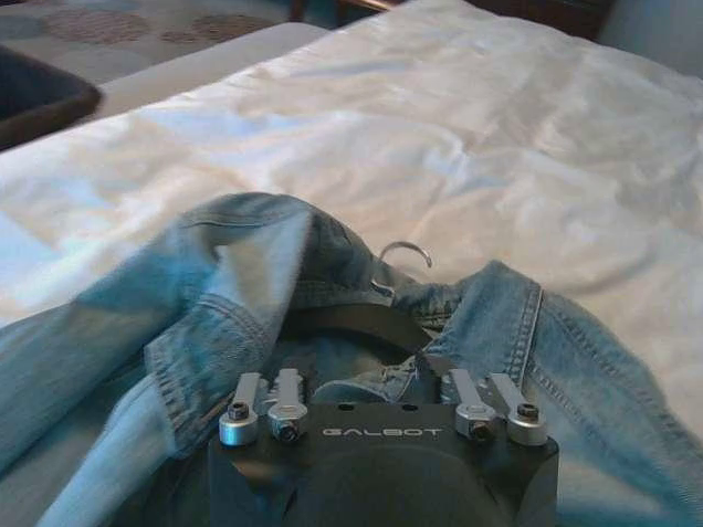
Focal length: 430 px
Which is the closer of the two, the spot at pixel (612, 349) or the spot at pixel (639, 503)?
The spot at pixel (639, 503)
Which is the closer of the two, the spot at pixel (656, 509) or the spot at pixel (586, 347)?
The spot at pixel (656, 509)
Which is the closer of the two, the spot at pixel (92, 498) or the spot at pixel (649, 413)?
The spot at pixel (92, 498)
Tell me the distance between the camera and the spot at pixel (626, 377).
36.1 centimeters
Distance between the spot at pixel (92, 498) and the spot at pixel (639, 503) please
36.3 centimeters
